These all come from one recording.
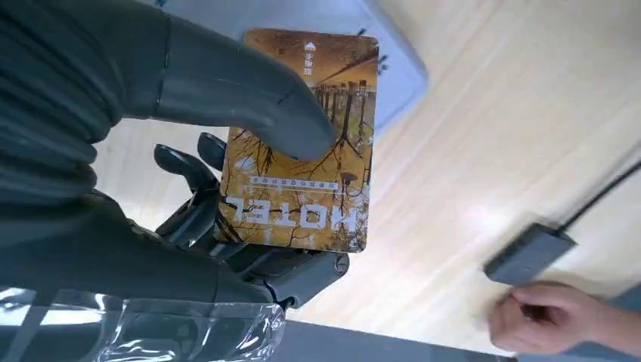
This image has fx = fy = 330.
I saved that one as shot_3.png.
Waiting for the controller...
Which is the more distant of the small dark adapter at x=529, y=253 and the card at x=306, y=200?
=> The small dark adapter, it's more distant.
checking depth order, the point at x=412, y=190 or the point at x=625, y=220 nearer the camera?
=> Going with the point at x=412, y=190.
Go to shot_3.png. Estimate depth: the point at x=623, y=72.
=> Roughly 20.4 cm.
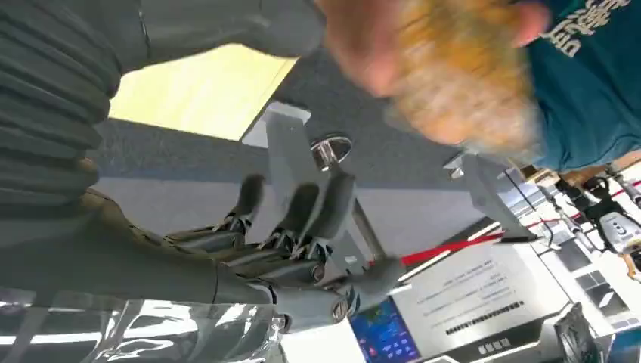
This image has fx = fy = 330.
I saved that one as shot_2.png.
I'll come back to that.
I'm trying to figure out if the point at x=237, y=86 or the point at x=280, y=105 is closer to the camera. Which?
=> That's the point at x=237, y=86.
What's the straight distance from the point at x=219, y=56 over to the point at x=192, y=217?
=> Around 197.2 cm.
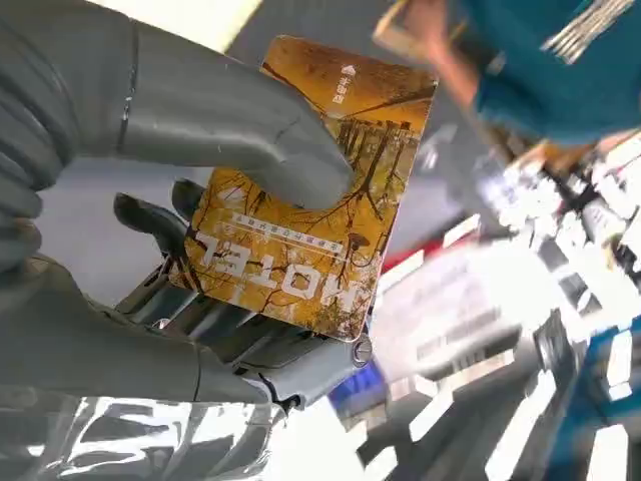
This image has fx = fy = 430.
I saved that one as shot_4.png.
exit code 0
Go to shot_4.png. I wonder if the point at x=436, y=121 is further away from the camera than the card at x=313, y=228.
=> yes
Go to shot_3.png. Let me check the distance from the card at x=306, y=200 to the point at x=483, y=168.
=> 16.8 cm or so.
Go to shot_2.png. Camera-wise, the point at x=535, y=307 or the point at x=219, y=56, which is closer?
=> The point at x=219, y=56 is closer to the camera.
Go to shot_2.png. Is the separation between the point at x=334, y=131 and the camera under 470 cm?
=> yes
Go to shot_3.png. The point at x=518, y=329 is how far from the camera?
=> Close to 34.4 cm.
